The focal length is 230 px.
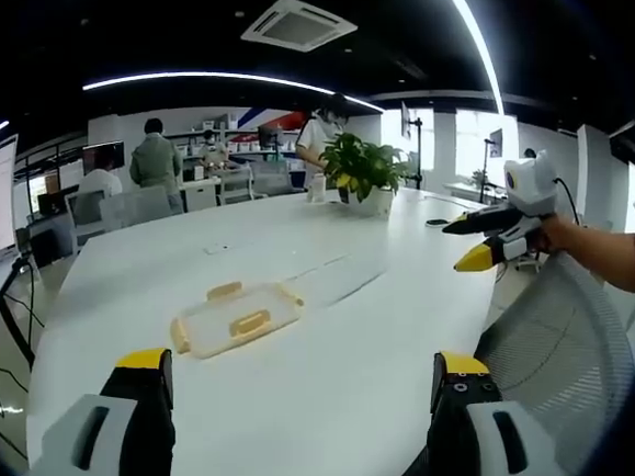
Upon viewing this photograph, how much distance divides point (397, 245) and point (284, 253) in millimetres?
318

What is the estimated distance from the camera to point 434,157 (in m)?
5.00

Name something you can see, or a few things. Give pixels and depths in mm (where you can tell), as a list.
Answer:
- white table (319, 392): 209 mm
- clear plastic food container (233, 317)
- potted plant (365, 171): 848 mm

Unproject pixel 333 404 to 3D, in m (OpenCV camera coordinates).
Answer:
(0.019, 0.170, 0.194)

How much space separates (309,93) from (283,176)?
3894 millimetres

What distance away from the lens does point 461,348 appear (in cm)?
25.3

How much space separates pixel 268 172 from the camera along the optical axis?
8.997 ft

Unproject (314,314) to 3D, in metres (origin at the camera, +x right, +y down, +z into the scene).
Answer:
(-0.004, 0.117, 0.345)

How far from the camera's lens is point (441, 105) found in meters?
4.48

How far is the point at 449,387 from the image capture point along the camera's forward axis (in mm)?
68

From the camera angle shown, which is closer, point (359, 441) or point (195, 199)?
point (359, 441)

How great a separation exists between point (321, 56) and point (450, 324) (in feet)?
15.61

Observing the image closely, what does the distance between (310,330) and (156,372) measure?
10.26 inches

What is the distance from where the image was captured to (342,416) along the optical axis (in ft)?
0.59

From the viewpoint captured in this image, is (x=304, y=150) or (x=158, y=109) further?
(x=158, y=109)

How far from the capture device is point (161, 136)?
6.494 feet

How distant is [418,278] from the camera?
456mm

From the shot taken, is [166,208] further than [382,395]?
Yes
